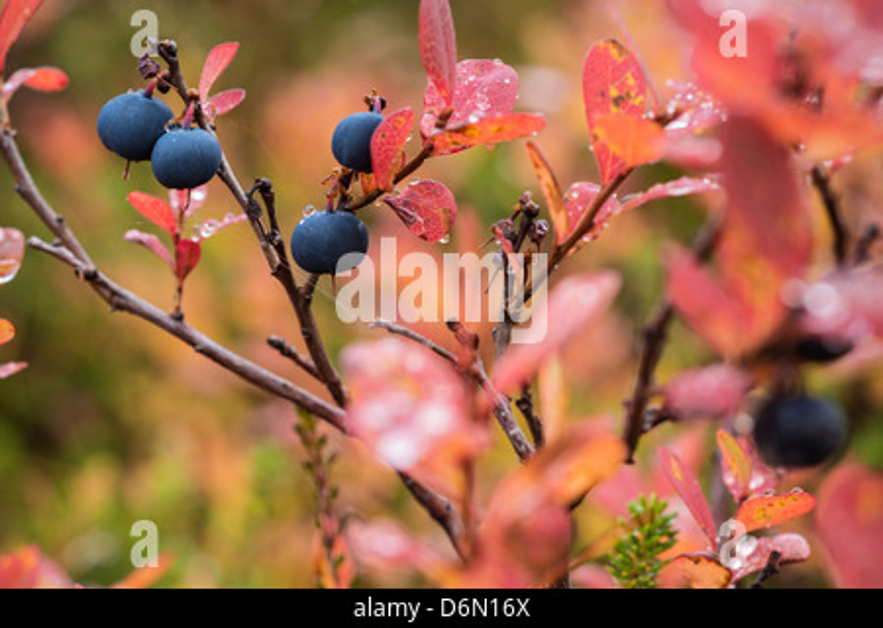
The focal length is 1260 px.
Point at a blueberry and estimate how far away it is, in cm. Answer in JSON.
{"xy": [797, 430], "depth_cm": 12.5}
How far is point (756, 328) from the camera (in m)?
0.12
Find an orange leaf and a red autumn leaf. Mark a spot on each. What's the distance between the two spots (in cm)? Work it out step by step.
Orange leaf: pixel (611, 97), depth ≈ 13.9 cm
Red autumn leaf: pixel (762, 207), depth ≈ 11.2 cm
Offset in the image plane ≈ 1.7 cm
Depth offset = 13.9 − 11.2 = 2.7 cm
Total distance = √(offset in the image plane² + depth offset²) = √(1.7² + 2.7²) = 3.2 cm
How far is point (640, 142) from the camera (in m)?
0.13
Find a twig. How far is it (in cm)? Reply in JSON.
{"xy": [267, 242], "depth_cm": 15.4}
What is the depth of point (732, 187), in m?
0.11
